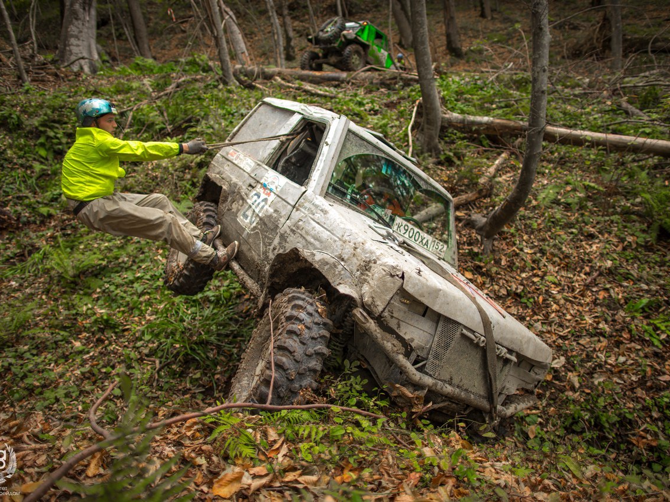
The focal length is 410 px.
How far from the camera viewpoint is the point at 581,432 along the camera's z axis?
4.13 m

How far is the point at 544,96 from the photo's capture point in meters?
4.60

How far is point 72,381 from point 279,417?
99.4 inches

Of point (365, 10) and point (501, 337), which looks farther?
point (365, 10)

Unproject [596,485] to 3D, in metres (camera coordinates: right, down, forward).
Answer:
(1.87, 1.68, 2.87)

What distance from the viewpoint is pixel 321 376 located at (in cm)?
325

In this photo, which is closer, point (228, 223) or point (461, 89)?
point (228, 223)

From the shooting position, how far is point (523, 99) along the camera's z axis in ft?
27.6

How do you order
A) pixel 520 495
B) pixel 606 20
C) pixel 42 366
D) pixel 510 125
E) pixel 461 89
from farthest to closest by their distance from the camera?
pixel 606 20 → pixel 461 89 → pixel 510 125 → pixel 42 366 → pixel 520 495

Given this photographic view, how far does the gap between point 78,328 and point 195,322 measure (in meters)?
1.30

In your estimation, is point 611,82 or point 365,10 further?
point 365,10

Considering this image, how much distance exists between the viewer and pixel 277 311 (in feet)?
9.97

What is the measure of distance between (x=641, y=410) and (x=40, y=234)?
7919 mm

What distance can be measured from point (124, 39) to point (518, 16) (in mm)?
21437

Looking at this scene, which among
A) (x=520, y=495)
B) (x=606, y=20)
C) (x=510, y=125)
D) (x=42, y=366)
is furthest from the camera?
(x=606, y=20)

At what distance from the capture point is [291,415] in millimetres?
2519

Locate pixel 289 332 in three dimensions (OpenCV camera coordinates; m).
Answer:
(-0.31, 0.56, 2.79)

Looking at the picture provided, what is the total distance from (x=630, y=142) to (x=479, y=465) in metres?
6.75

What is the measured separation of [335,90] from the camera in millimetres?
9941

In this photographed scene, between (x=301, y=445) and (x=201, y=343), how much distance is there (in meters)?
2.35

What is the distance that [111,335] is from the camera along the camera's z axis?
4.54 meters

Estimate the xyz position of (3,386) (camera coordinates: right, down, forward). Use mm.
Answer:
(-3000, 1235, 3767)

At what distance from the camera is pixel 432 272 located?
10.3 feet
